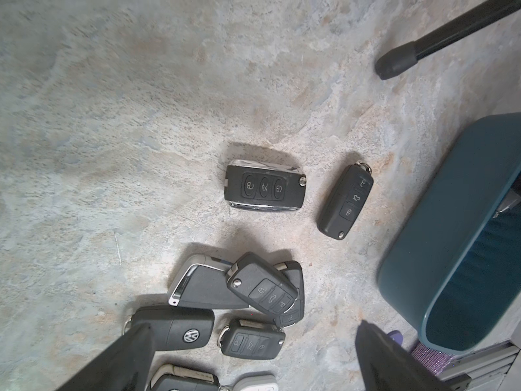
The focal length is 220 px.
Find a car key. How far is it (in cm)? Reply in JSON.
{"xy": [350, 192], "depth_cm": 19.0}
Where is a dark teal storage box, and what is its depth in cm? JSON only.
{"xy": [457, 289], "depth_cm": 29.1}
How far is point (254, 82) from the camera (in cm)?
15.2
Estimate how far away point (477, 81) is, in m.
0.224
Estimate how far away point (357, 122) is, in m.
0.191
